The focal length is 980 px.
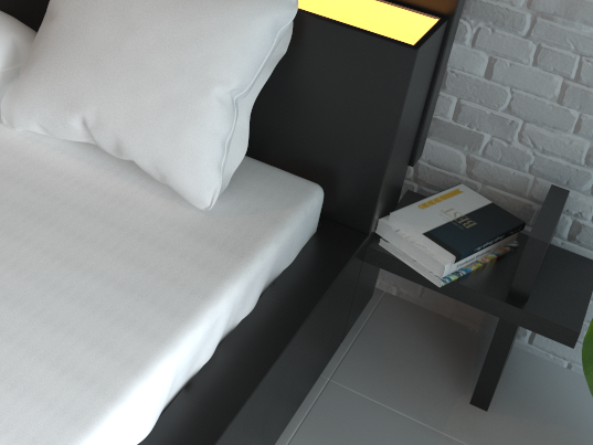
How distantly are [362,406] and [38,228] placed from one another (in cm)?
84

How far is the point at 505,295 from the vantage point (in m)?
2.08

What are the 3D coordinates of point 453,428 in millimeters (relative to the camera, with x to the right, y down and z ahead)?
(327, 430, 2176)

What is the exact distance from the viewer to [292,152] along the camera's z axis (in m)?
2.10

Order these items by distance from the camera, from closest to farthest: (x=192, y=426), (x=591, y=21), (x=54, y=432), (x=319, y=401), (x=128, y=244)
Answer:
(x=54, y=432) < (x=192, y=426) < (x=128, y=244) < (x=591, y=21) < (x=319, y=401)

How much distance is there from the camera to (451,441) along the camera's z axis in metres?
2.14

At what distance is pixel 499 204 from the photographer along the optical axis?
7.53 ft

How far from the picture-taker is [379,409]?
218 cm

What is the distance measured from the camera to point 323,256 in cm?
201

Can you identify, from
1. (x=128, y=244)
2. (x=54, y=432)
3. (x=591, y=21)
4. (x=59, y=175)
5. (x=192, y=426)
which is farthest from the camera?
(x=591, y=21)

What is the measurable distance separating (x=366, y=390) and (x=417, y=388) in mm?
124

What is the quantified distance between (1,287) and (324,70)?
0.79m

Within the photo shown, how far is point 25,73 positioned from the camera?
1.92 m

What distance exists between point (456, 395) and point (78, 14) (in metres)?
1.17

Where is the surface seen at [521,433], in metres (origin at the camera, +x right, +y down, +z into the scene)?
(0.48, 0.44, 2.21)

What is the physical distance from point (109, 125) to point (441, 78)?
0.76 meters

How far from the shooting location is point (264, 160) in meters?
2.14

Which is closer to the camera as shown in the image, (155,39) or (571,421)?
(155,39)

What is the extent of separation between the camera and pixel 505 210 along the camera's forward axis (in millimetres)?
2224

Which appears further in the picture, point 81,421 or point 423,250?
point 423,250

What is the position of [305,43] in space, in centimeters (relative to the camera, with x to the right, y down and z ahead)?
(2, -36, 196)

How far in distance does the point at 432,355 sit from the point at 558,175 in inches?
20.1

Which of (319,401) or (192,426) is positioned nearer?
(192,426)
